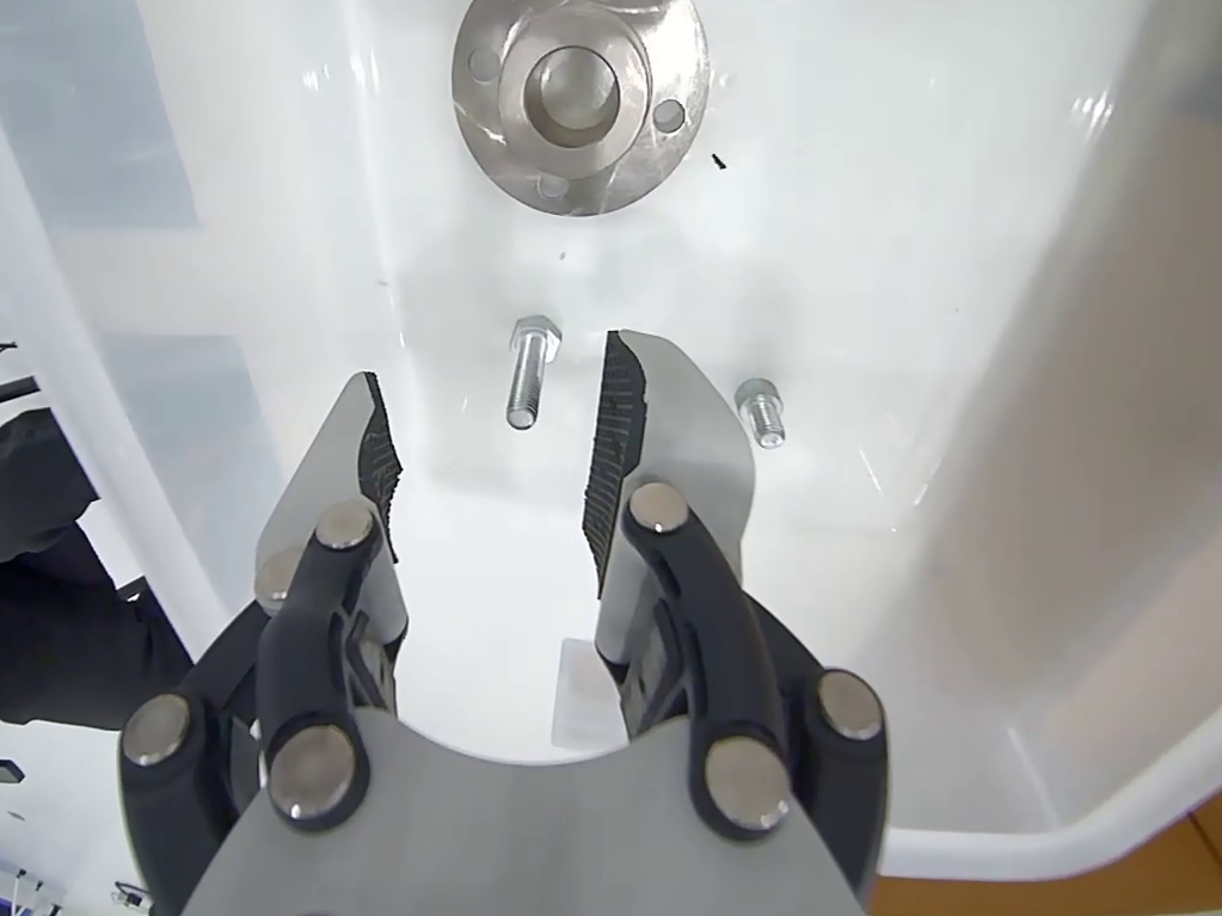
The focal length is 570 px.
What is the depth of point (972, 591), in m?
0.165
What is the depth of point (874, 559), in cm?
19.7
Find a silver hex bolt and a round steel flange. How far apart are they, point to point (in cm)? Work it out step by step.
Silver hex bolt: at (530, 370), depth ≈ 16.0 cm
Round steel flange: at (575, 74), depth ≈ 11.1 cm
Gap in the image plane ≈ 5.8 cm
Depth gap = 16.0 - 11.1 = 4.9 cm
Straight-line distance = sqrt(gap in the image plane^2 + depth gap^2) = sqrt(5.8^2 + 4.9^2) = 7.6 cm
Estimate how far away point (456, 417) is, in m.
0.193
